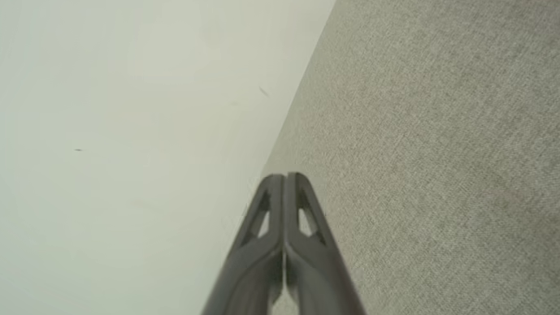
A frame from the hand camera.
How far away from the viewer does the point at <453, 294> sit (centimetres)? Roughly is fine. 17 centimetres
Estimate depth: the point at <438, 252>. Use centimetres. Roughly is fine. 19 centimetres
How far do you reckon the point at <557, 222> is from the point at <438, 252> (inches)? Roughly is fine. 2 inches
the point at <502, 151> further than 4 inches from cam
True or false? true
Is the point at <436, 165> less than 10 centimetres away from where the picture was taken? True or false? false
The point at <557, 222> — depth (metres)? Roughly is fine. 0.14 metres
